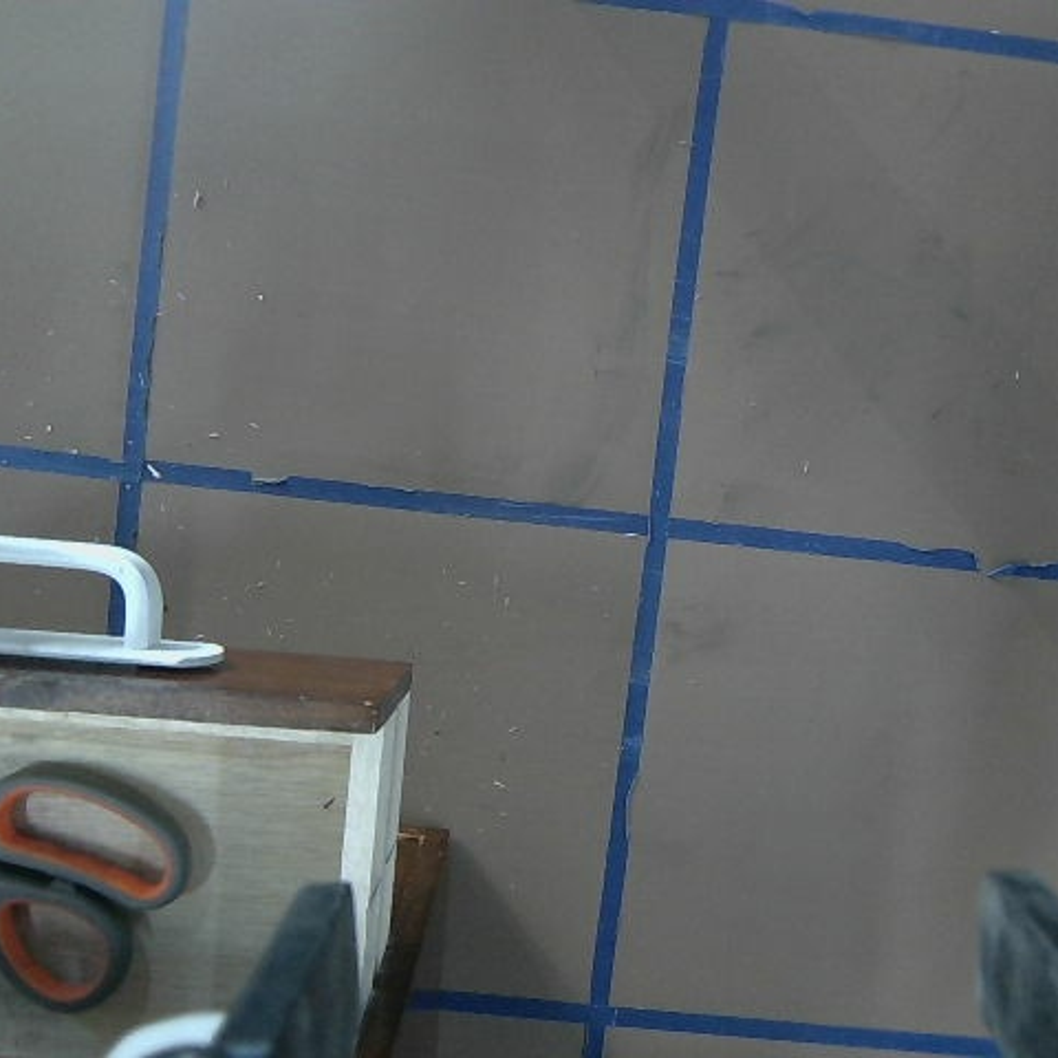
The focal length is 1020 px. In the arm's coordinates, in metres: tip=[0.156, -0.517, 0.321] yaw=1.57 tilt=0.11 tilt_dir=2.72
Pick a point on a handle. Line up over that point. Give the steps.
Handle: at (58, 942)
Going straight down, the gripper lands at: (586, 652)
Error right in the picture ≈ -0.189 m
Error up in the picture ≈ -0.081 m
Picture right, in the arm's axes = (cos(yaw), sin(yaw)) = (cos(1.57), sin(1.57)) = (0.001, 1.000)
Picture up, in the arm's axes = (-sin(yaw), cos(yaw)) = (-1.000, 0.001)
Move = error right × picture right + error up × picture up = -0.189 × (0.001, 1.000) + (-0.081) × (-1.000, 0.001) = (0.081, -0.189) m
Goal = tip + move = (0.156, -0.517) + (0.081, -0.189) = (0.237, -0.706) m
Distance to move = √(0.081² + (-0.189)²) = 0.206 m
Lined up before the move (within 0.02 m)? 0.206 ≥ 0.02, so no
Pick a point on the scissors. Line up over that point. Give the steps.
Scissors: at (18, 854)
Going straight down, the gripper lands at: (586, 652)
Error right in the picture ≈ -0.198 m
Error up in the picture ≈ -0.048 m
Picture right, in the arm's axes = (cos(yaw), sin(yaw)) = (cos(1.57), sin(1.57)) = (0.001, 1.000)
Picture up, in the arm's axes = (-sin(yaw), cos(yaw)) = (-1.000, 0.001)
Move = error right × picture right + error up × picture up = -0.198 × (0.001, 1.000) + (-0.048) × (-1.000, 0.001) = (0.048, -0.198) m
Goal = tip + move = (0.156, -0.517) + (0.048, -0.198) = (0.204, -0.715) m
Distance to move = √(0.048² + (-0.198)²) = 0.204 m
Lined up before the move (within 0.02 m)? 0.204 ≥ 0.02, so no
